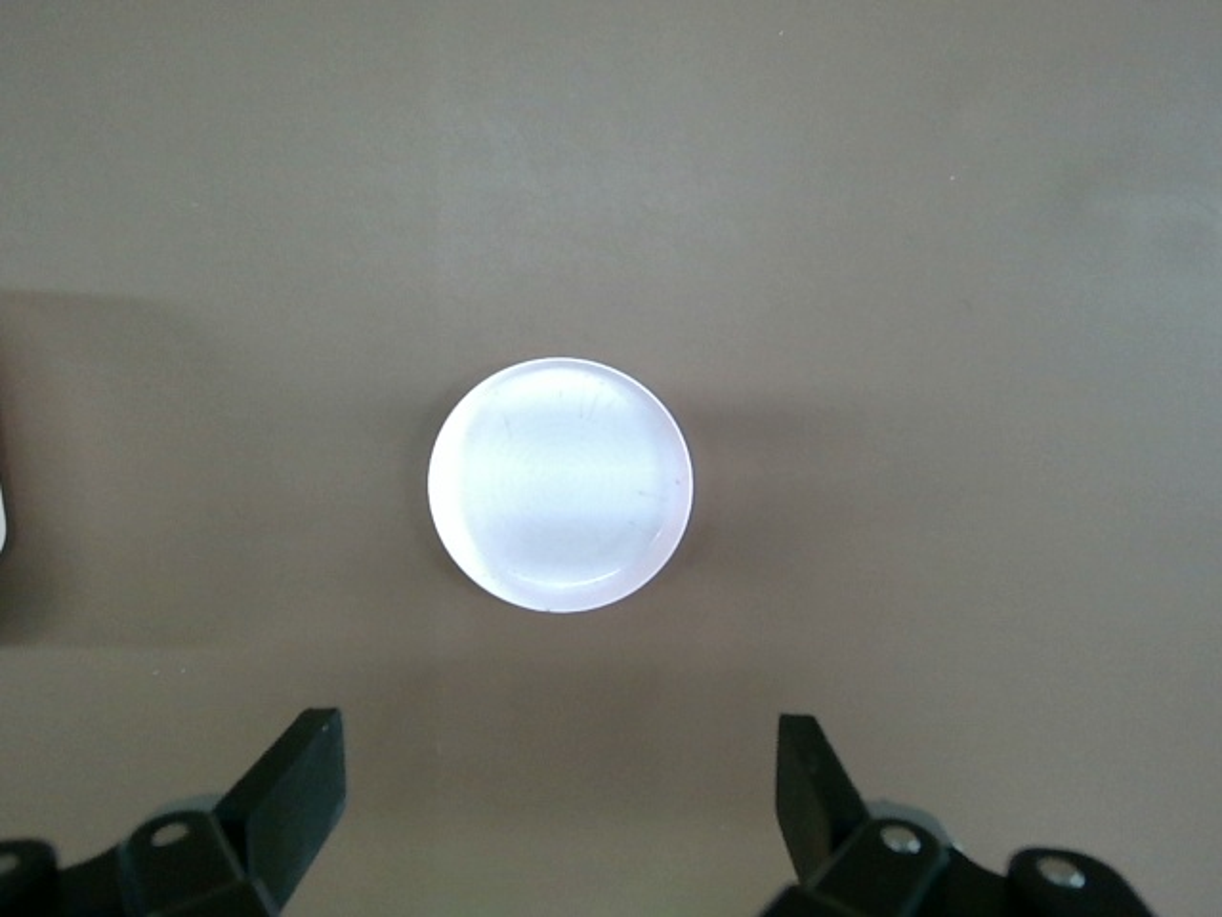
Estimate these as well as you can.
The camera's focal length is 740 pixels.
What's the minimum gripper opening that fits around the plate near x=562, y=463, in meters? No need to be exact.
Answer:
0.18 m
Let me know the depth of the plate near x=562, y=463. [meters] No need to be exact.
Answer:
0.53 m
